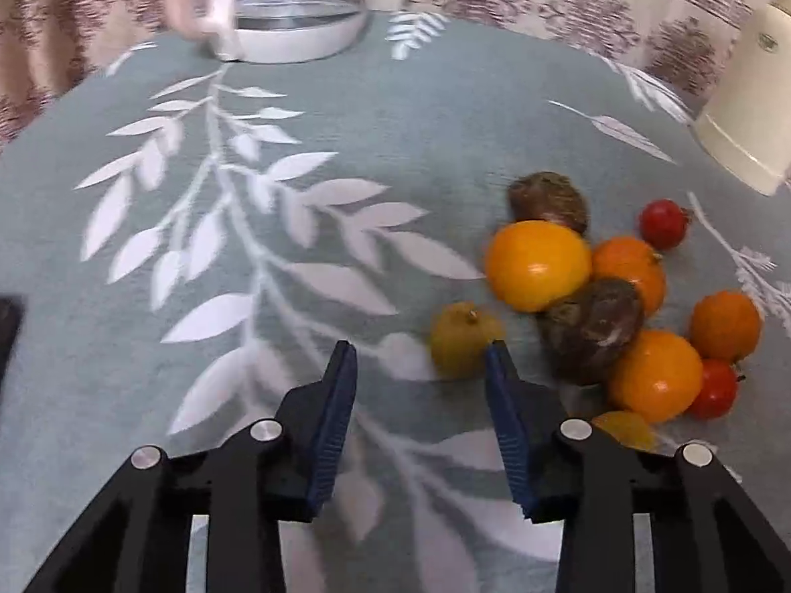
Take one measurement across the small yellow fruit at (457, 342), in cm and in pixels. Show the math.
Physical size ~ 2.6 cm
Opposite edges: (437, 372), (481, 309)
Apparent size = sqrt((481 - 437)**2 + (372 - 309)**2) = 77 px
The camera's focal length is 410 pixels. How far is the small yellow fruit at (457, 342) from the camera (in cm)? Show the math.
Distance = focal length * physical size / apparent size = 410 * 2.6 / 77 = 13.8 cm
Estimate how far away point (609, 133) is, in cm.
29.3
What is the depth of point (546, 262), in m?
0.147
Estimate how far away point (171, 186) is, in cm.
17.6
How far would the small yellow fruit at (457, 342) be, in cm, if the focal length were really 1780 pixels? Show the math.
Distance = focal length * physical size / apparent size = 1780 * 2.6 / 77 = 60.1 cm
